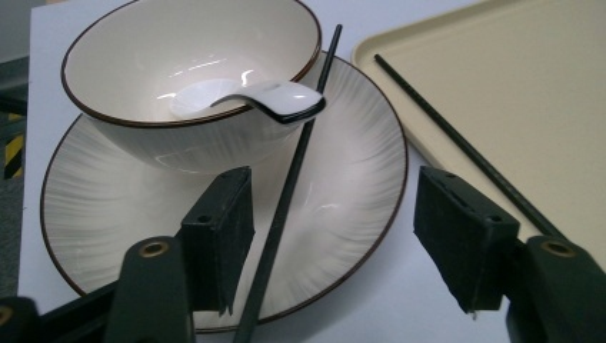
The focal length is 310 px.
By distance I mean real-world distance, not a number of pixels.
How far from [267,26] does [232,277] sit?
14.8 cm

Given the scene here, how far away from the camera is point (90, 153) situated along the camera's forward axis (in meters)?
0.171

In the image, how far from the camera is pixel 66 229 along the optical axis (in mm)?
142

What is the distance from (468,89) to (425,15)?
0.337 feet

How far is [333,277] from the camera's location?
0.406 feet

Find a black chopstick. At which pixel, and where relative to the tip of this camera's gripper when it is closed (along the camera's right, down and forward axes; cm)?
(286, 193), offset (-1.9, 0.5, 5.7)

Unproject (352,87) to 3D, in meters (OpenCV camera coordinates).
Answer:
(0.031, -0.052, 0.193)

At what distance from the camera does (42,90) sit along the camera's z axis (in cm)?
23.7

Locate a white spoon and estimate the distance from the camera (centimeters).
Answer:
(245, 96), 10.6 centimeters

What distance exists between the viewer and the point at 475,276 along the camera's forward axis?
71 mm

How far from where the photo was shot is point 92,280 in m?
0.129

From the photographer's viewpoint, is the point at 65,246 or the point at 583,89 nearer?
the point at 65,246

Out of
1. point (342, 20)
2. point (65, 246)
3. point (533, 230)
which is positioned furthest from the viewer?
point (342, 20)

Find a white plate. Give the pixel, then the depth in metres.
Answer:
[107,207], 0.164 metres

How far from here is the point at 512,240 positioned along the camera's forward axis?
67mm

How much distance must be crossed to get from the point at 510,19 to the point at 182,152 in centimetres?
30.0

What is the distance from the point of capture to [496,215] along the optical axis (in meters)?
0.069

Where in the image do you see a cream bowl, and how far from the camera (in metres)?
[145,65], 0.168 metres

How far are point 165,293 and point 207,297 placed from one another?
20 mm

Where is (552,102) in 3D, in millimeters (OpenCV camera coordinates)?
(171, -48, 211)

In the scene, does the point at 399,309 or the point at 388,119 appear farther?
the point at 388,119
